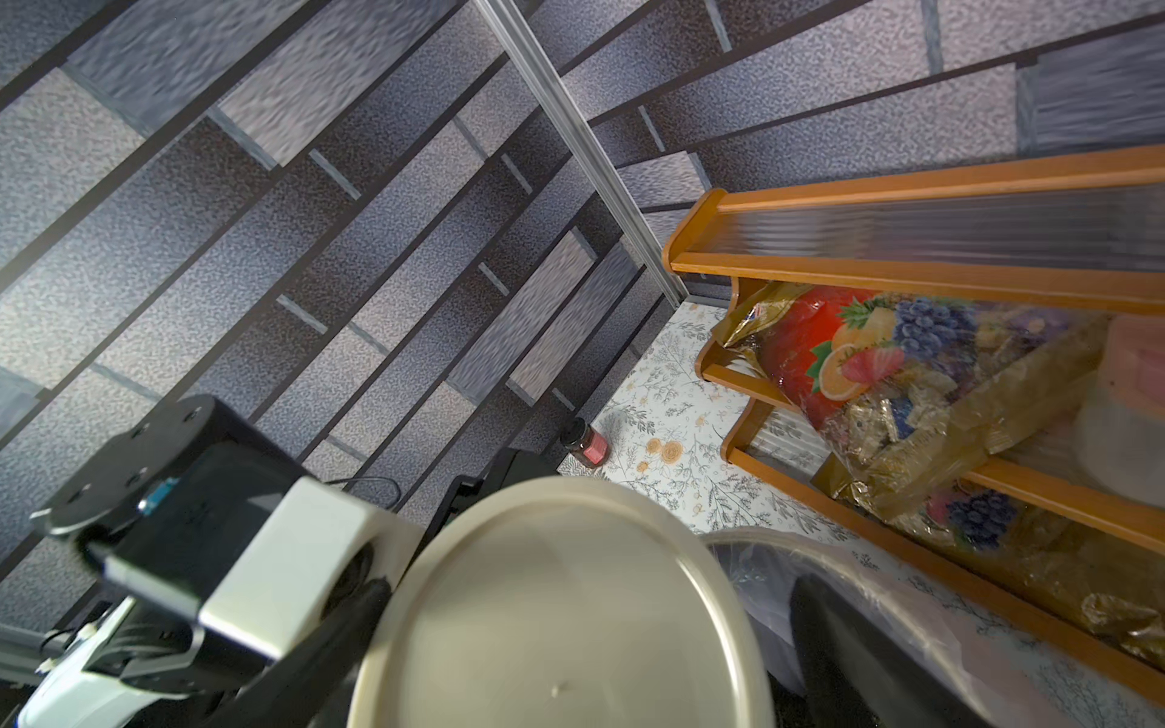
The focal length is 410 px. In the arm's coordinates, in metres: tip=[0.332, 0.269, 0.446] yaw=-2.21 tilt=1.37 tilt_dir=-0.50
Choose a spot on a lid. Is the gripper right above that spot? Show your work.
Lid: at (633, 615)
Where the gripper would land: (596, 603)
Offset right in the picture ≈ 0.006 m
Offset up in the picture ≈ -0.002 m
Picture right, in the arm's axes = (cos(yaw), sin(yaw)) = (cos(-2.21), sin(-2.21)) = (-0.597, -0.803)
Picture up, in the arm's axes = (-sin(yaw), cos(yaw)) = (0.803, -0.597)
Move = offset right · picture right + offset up · picture up = 0.006 · (-0.597, -0.803) + (-0.002) · (0.803, -0.597) = (-0.005, -0.004) m
New position = tip + move = (0.332, 0.269) + (-0.005, -0.004) = (0.327, 0.265) m
Length of the move = √((-0.005)² + (-0.004)²) = 0.006 m
Lined up (within 0.02 m)? 0.006 < 0.02, so yes
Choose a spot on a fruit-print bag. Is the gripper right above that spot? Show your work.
Fruit-print bag: at (920, 380)
Where the gripper would land: (596, 603)
Offset right in the picture ≈ 0.144 m
Offset up in the picture ≈ 0.192 m
Picture right, in the arm's axes = (cos(yaw), sin(yaw)) = (cos(-2.21), sin(-2.21)) = (-0.597, -0.803)
Picture up, in the arm's axes = (-sin(yaw), cos(yaw)) = (0.803, -0.597)
Move = offset right · picture right + offset up · picture up = 0.144 · (-0.597, -0.803) + 0.192 · (0.803, -0.597) = (0.068, -0.230) m
New position = tip + move = (0.332, 0.269) + (0.068, -0.230) = (0.400, 0.039) m
Length of the move = √(0.068² + (-0.230)²) = 0.240 m
Lined up (within 0.02 m)? 0.240 ≥ 0.02, so no
